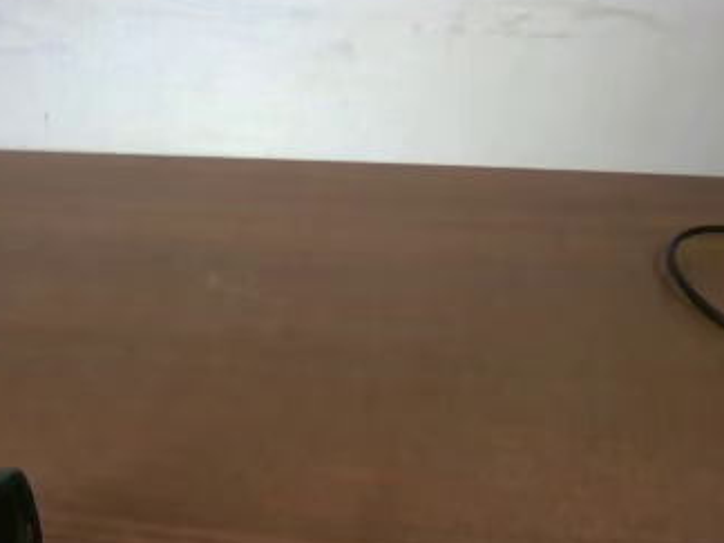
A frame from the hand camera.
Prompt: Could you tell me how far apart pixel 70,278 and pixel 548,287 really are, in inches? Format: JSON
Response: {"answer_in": 12.1}

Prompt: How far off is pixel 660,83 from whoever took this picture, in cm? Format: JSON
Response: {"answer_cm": 56.6}

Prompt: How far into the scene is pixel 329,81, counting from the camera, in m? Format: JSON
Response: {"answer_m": 0.598}

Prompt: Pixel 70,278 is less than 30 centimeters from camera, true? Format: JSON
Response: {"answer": false}

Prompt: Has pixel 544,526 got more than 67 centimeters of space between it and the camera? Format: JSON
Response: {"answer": false}

